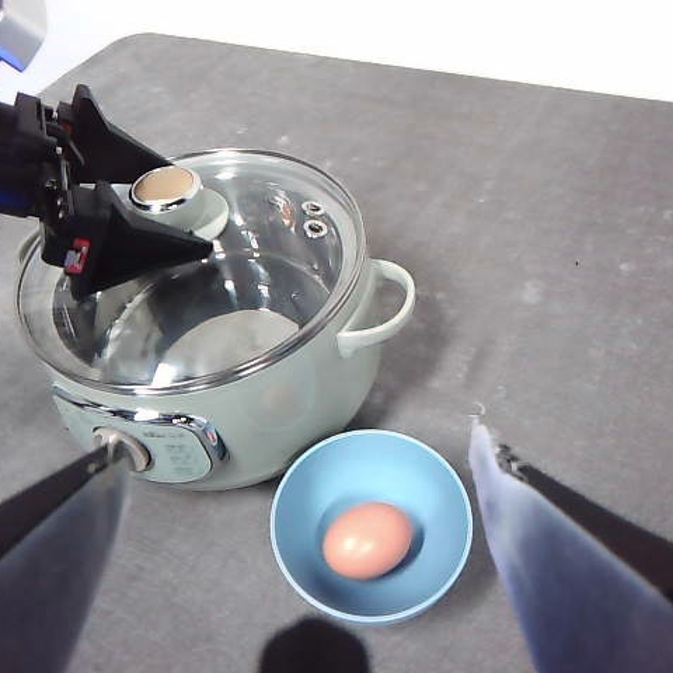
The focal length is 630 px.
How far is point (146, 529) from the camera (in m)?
0.453
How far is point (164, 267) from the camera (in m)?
0.393
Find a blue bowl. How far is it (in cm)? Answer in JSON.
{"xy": [307, 491], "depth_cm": 41.6}
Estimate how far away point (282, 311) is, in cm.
53.2
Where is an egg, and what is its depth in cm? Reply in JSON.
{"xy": [366, 539], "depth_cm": 38.5}
